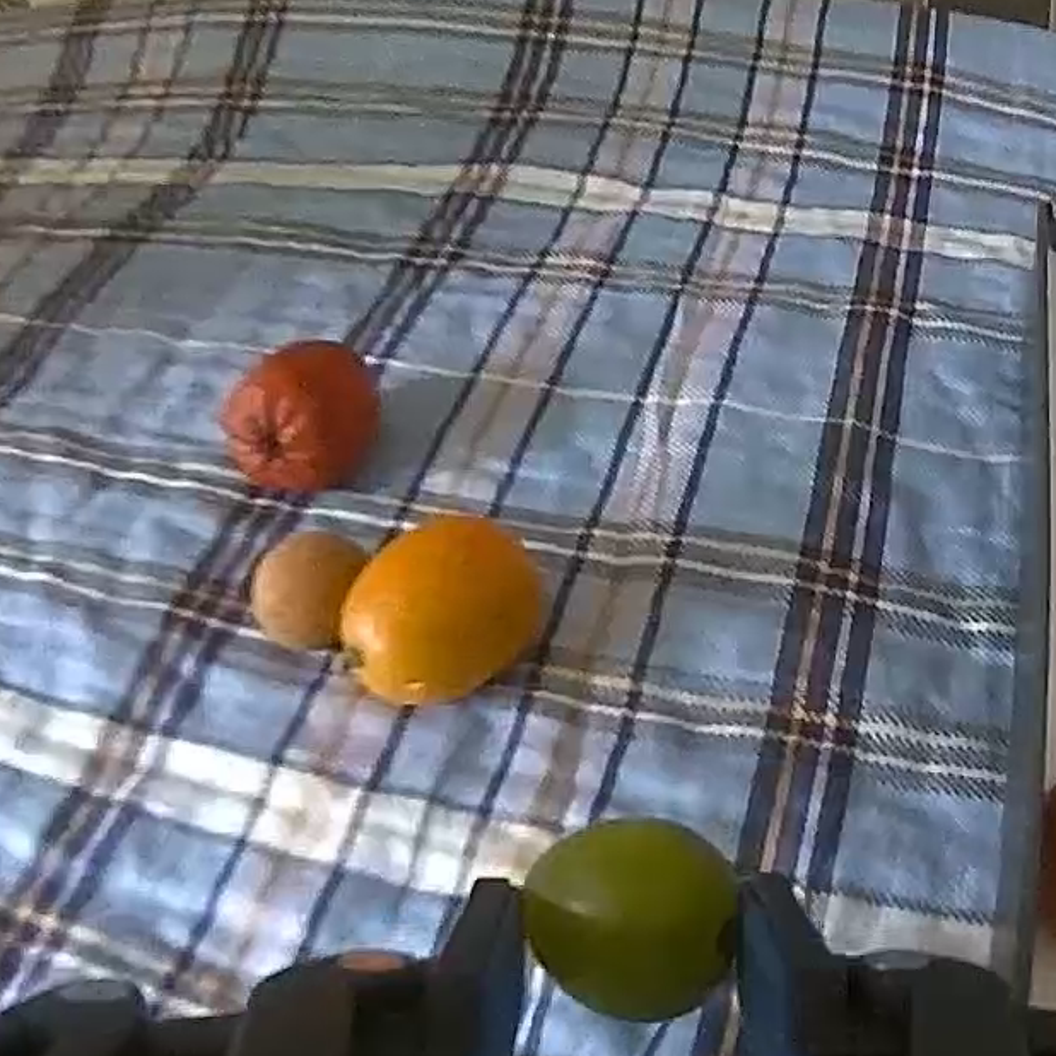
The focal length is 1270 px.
The green fruit seen at (622, 901) appears at a camera distance of 0.132 meters.
The distance from the camera to the red fruit seen at (301, 414) is 0.264 meters.
A grasp on the red fruit seen at (301, 414) requires a jaw opening of about 0.035 meters.
Between the green fruit seen at (622, 901) and the red fruit seen at (301, 414), the distance is 0.165 meters.
